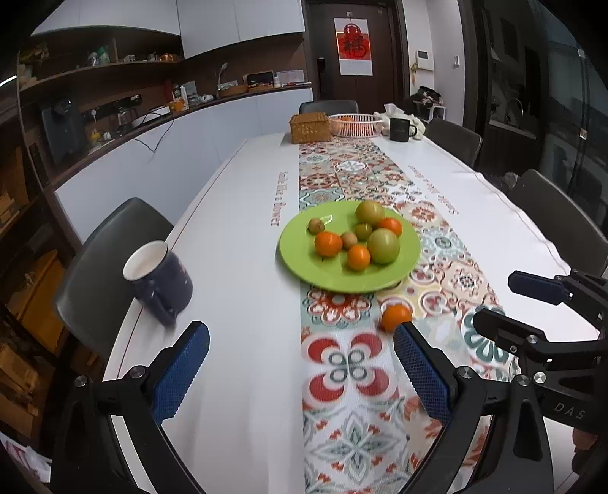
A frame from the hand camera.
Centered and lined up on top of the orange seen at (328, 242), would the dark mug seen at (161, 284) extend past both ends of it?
Yes.
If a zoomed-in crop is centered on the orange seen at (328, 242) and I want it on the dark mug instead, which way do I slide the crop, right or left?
Left.
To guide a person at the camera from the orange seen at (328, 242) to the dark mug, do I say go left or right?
Left.
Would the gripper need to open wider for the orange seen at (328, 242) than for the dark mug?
No.
